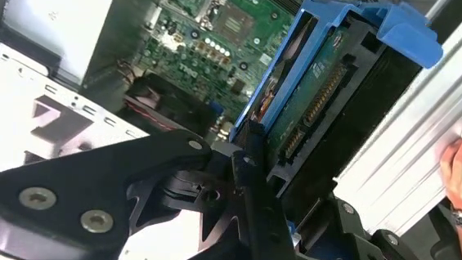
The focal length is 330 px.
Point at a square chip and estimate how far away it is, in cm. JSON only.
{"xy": [233, 24], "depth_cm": 41.3}
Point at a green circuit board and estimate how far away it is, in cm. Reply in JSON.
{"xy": [218, 33], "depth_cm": 41.8}
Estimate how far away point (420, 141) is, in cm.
50.9
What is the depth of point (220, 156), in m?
0.116
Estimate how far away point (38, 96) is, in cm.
44.8
